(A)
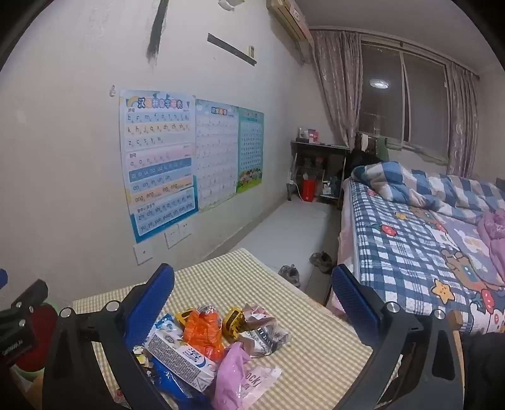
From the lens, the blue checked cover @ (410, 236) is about 59.6cm away.
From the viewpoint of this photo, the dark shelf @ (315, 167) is 240.8cm away.
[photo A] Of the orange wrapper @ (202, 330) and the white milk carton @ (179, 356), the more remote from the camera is the orange wrapper.
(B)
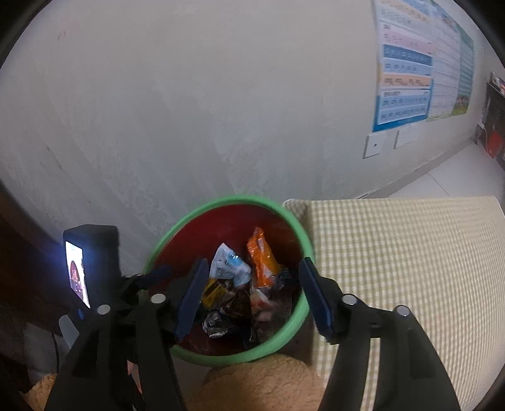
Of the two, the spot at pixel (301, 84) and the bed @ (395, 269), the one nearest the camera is the bed @ (395, 269).
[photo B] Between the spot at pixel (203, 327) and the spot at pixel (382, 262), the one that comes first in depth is the spot at pixel (382, 262).
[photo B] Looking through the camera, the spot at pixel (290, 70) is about 31.6cm away.
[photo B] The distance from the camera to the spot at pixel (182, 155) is 38.0cm.
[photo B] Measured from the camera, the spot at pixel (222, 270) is 35.4cm away.
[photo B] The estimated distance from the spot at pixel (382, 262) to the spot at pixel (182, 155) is 40.3cm.
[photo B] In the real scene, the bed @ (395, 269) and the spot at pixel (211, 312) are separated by 34.2cm, point to point.
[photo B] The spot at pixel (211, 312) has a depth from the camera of 35.1cm.
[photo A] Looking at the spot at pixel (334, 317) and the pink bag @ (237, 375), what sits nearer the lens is the pink bag @ (237, 375).
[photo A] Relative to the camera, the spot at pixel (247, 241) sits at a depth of 153.6cm.
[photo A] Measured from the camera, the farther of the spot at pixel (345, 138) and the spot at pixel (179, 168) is the spot at pixel (345, 138).
